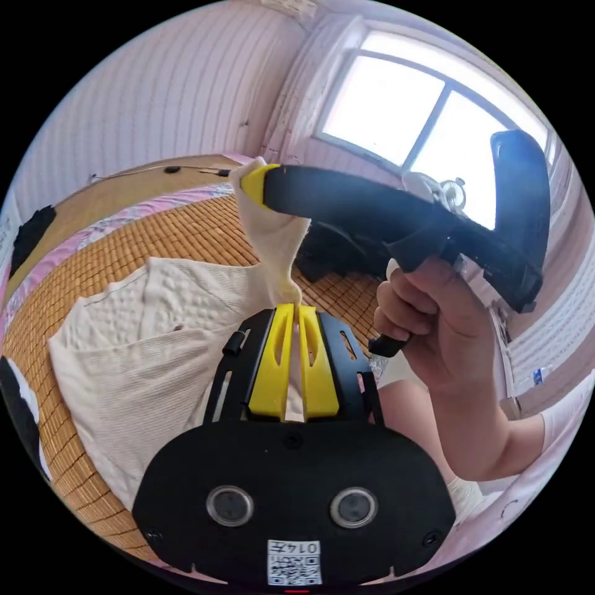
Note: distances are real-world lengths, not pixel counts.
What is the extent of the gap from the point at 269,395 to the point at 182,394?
28.0 centimetres

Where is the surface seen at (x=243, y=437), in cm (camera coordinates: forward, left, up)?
(4.5, 1.8, -4.3)

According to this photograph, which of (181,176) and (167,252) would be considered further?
(181,176)

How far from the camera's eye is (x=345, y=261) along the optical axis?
1.767ft

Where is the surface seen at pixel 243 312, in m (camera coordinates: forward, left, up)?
(0.376, 0.124, -0.020)

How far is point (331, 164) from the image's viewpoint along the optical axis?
136.0 cm

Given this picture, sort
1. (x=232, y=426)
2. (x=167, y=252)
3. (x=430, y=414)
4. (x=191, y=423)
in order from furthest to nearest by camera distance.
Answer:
(x=167, y=252) > (x=430, y=414) > (x=191, y=423) > (x=232, y=426)

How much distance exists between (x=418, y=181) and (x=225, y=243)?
0.670 metres

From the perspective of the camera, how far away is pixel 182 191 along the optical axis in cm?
63.0

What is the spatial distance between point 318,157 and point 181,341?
1919mm

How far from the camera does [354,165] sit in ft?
4.201

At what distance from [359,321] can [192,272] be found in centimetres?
47.2

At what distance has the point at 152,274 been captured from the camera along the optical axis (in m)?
0.345

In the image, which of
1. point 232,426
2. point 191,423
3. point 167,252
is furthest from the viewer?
point 167,252

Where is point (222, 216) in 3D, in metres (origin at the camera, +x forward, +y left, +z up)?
(0.587, 0.295, 0.336)

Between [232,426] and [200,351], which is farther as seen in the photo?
[200,351]

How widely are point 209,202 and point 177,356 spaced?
67.0 cm

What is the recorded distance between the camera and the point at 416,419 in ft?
0.881

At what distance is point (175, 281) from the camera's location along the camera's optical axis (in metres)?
0.364

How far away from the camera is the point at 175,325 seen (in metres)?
0.307

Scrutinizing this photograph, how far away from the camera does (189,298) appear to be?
0.354 meters

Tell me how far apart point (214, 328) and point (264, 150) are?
213.1 cm
